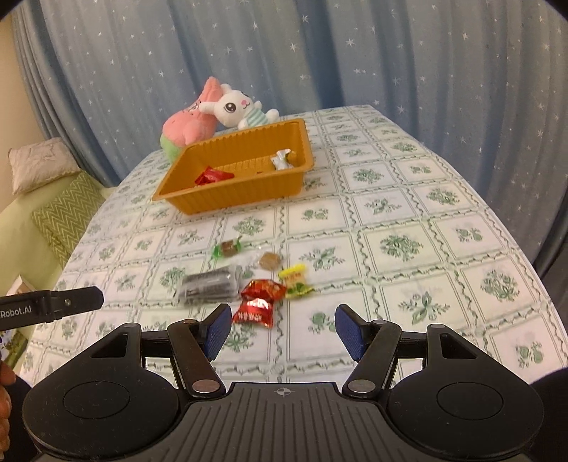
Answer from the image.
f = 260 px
Operator: Under 20 centimetres from the camera, the yellow packet at (296, 280)? Return a boolean.
Robot: False
Operator: So how far away from us is the pink-green plush at (187, 124) in this picture? Round it.
Robot: 58 centimetres.
Operator: Checking: how far is the black packet at (209, 285) from my camera right now? Round it.
Robot: 30 centimetres.
Operator: Of the red packet at (212, 175) and the green-wrapped candy at (229, 247), which is a longer way from the camera?
Robot: The red packet.
